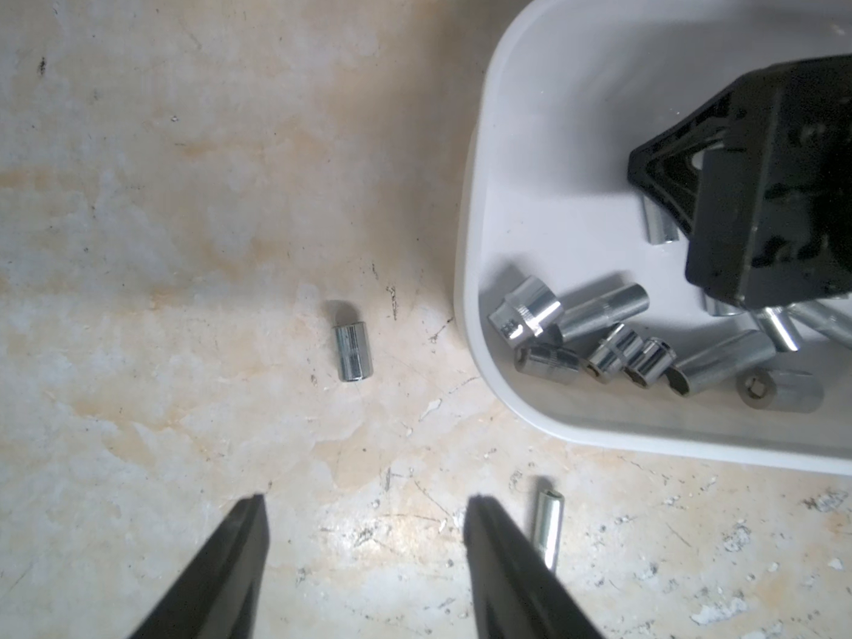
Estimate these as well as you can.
A hand reaching in from which edge of the photo is less likely to knock the white storage box near (620,50), right or left?
left
Judging by the camera image, is 'the gripper is not to the left of the short socket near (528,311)' false or true?
false
A person stands in front of the camera, facing it. Which of their hands, right or left, is farther from the white storage box near (620,50)?
right
Seen from the camera, would moving leftward make the gripper's sideways miss of the short socket worse?
yes
